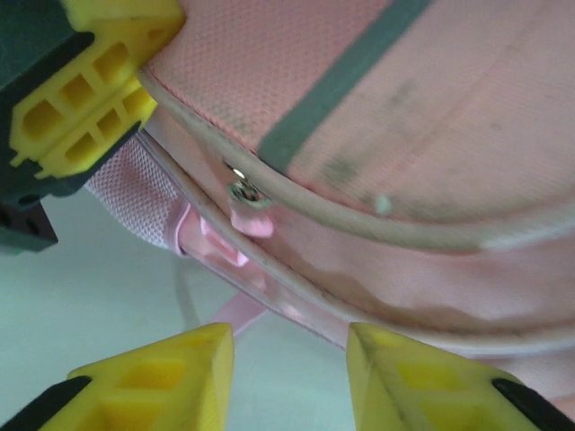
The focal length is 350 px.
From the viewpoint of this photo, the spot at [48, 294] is 12.7 inches away.
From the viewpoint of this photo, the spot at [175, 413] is 2.2 inches away.
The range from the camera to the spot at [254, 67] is 3.7 inches.
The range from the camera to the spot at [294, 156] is 3.5 inches.
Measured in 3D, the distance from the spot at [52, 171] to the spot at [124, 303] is 8.6 inches.
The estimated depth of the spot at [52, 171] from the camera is 4.1 inches.
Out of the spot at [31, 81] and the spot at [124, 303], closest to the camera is the spot at [31, 81].
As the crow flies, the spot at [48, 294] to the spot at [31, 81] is 12.2 inches.
